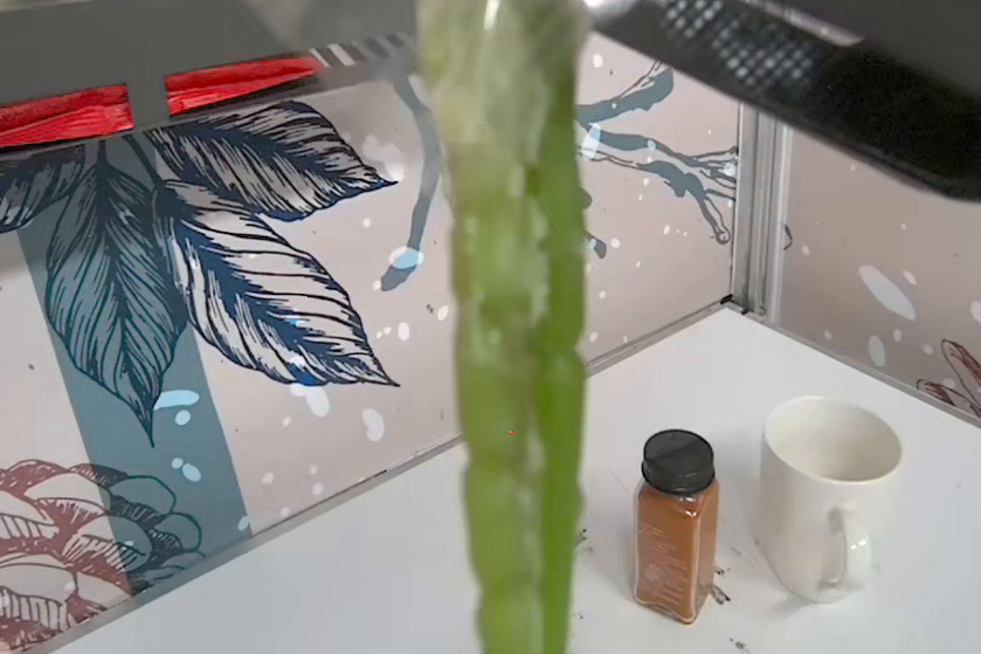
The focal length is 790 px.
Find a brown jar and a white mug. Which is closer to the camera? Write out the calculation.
Brown jar: at (676, 509), depth ≈ 46.3 cm
White mug: at (831, 451), depth ≈ 51.9 cm
Comparison: 46.3 < 51.9
Answer: brown jar
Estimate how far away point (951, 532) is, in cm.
55.1
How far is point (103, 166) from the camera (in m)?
0.497
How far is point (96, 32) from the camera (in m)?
0.320
